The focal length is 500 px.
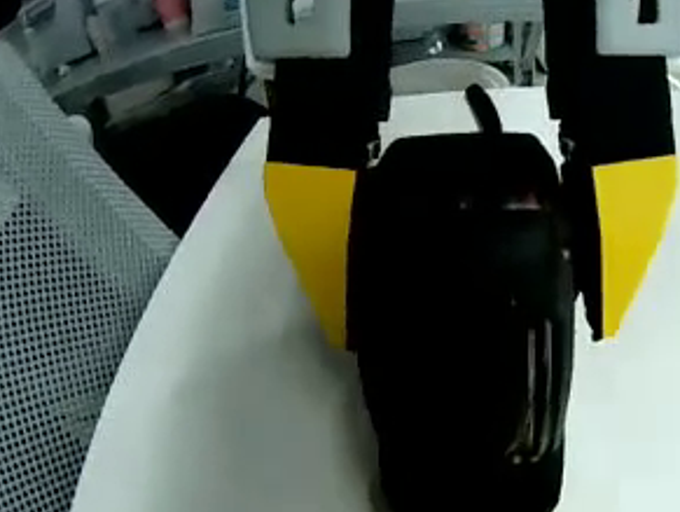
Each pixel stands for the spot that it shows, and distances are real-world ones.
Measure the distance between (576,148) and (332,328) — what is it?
7.2 centimetres

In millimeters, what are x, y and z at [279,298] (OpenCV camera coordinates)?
(-26, 17, 205)

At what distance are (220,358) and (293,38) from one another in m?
0.129

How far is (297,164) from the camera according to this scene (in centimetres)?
10.8

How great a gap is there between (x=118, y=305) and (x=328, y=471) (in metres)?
0.157

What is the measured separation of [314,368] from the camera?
173 millimetres

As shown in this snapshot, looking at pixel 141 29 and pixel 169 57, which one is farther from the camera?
pixel 141 29

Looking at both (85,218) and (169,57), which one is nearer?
(85,218)

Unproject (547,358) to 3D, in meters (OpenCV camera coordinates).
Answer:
(0.038, 0.019, 0.083)

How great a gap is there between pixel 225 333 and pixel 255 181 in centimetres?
11.3

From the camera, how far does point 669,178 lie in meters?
0.091

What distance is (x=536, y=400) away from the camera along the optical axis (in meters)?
0.084

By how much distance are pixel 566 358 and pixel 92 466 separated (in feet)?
0.580

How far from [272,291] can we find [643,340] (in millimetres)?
148

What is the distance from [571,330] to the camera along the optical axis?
0.282ft

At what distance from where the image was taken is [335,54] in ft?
0.323

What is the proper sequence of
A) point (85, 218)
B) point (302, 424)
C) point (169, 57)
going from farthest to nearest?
point (169, 57)
point (85, 218)
point (302, 424)

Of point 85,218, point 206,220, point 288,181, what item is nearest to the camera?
point 288,181

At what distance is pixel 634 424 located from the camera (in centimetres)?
12.3

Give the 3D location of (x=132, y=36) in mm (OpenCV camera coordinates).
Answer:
(-537, -529, 1049)

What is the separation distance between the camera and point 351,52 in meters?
0.098

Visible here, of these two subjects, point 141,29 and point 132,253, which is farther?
point 141,29

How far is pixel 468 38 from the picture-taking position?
5.884 ft
